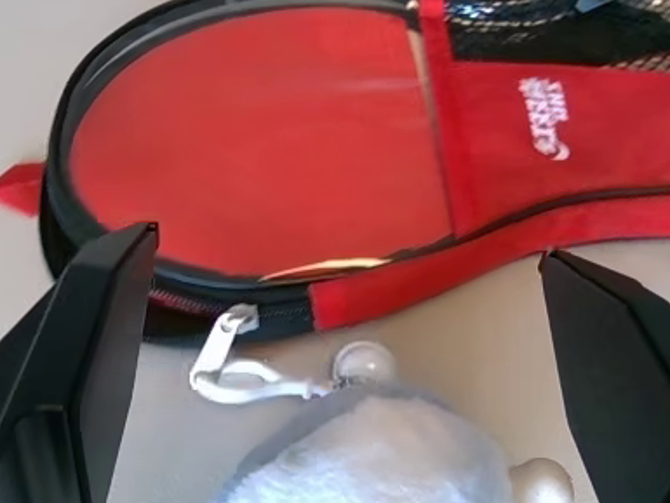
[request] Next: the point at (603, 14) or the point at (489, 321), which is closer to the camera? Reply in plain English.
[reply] The point at (489, 321) is closer.
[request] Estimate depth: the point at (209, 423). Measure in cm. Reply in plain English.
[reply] 23.1 cm.
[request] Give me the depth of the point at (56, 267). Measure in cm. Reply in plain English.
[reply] Maybe 25.5 cm.
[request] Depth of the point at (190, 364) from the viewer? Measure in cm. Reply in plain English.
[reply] Its depth is about 23.9 cm.
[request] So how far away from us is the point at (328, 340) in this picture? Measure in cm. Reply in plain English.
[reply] Around 24.4 cm.
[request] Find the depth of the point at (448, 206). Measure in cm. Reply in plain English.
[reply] Depth: 25.1 cm.
